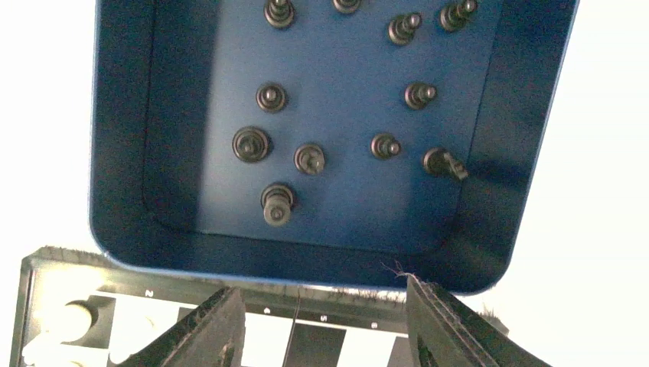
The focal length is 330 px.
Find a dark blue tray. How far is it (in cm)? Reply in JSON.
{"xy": [190, 53], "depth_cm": 16.9}
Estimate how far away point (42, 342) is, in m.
0.172
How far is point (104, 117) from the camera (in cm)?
12.7
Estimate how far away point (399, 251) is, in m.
0.208
